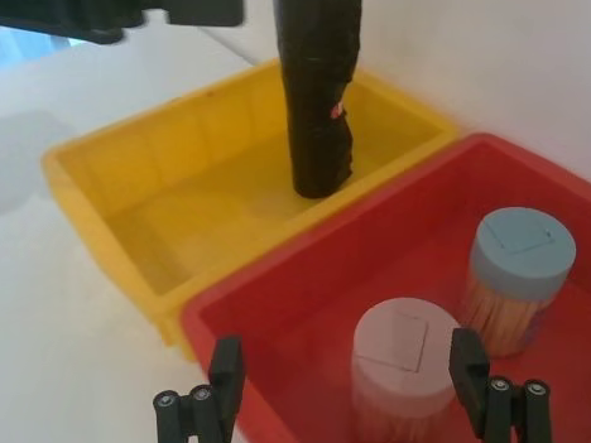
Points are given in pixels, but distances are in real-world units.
The straight-line distance between the point at x=214, y=316 and the point at x=246, y=359 is 54 millimeters.
The range from the camera to the point at x=246, y=359 is 299 millimeters.
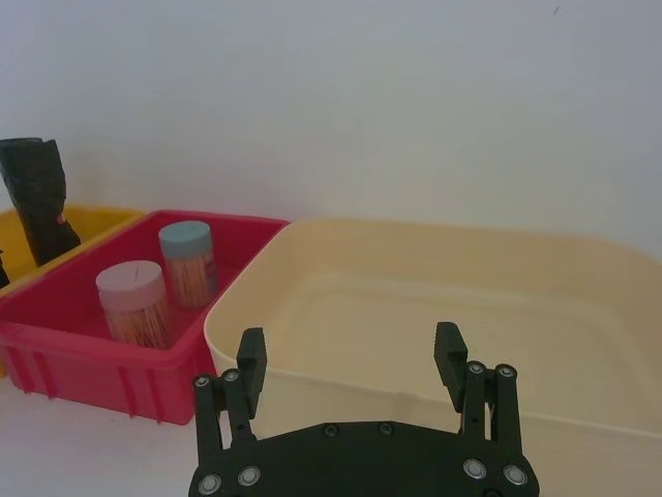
The straight-line distance between the point at x=524, y=278 and the point at x=287, y=356 is 263 millimeters.
The range from the camera to the point at x=287, y=356 is 367 millimeters.
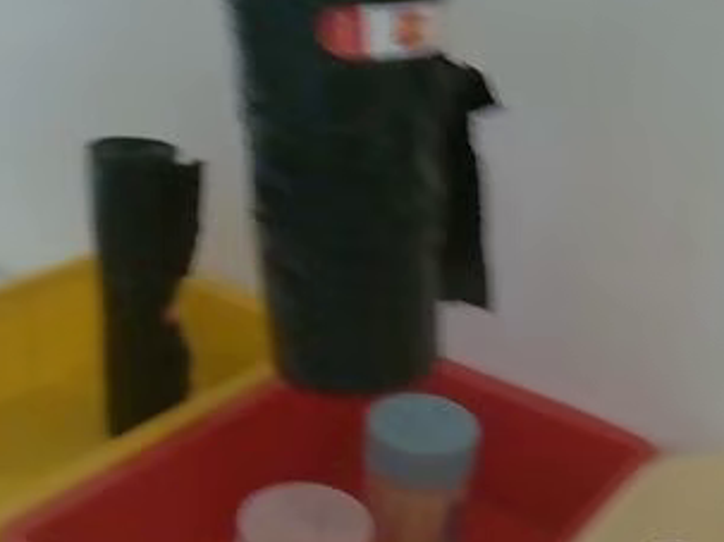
The straight-line distance between the point at x=273, y=278 and the point at x=259, y=8 is 64 millimeters.
The range from the camera to the point at x=101, y=485 is 377 millimeters.
